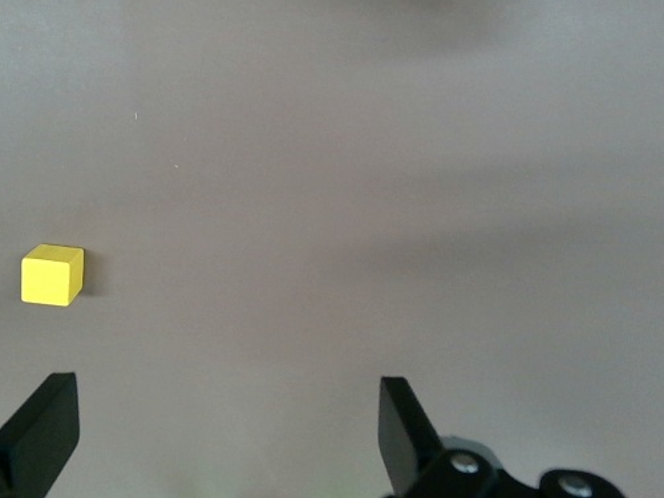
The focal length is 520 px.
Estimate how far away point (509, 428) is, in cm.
65.0
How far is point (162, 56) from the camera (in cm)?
53.0
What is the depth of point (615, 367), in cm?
63.2
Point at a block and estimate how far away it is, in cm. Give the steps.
Position in the image: (53, 275)
Edges: (21, 275), (84, 275)
Apparent size = 84 - 21 = 63 px
Actual size ≈ 6.3 cm
Depth = focal length × actual size / apparent size = 520 × 6.3 / 63 = 52.0 cm
